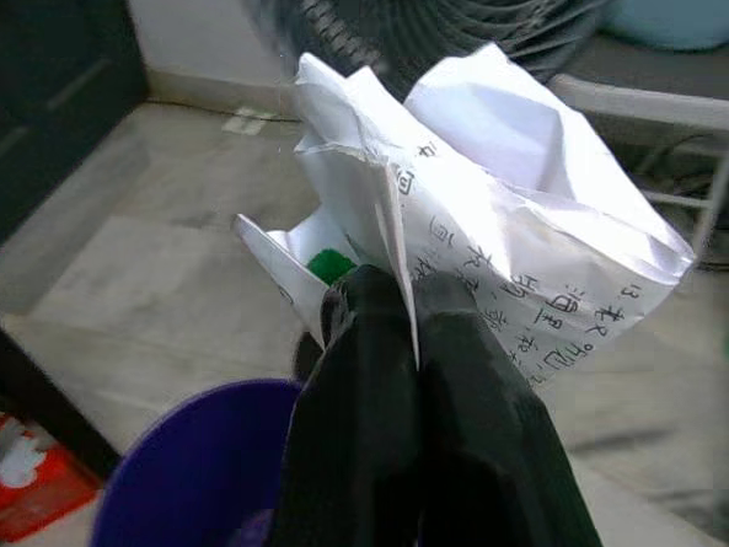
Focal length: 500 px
Query: what is distance of the crumpled white paper at (505, 210) to the camera
Result: About 9.0 cm.
Query: the camera and the spot at pixel (0, 116) more than 50 cm apart? Answer yes or no.
Result: Yes.
Query: Looking at this photo, what's the depth of the spot at pixel (670, 448)?
Result: About 78.8 cm.
Query: I need to know which of the spot at pixel (534, 122) and the spot at pixel (312, 48) is farther from the camera.
Result: The spot at pixel (312, 48).
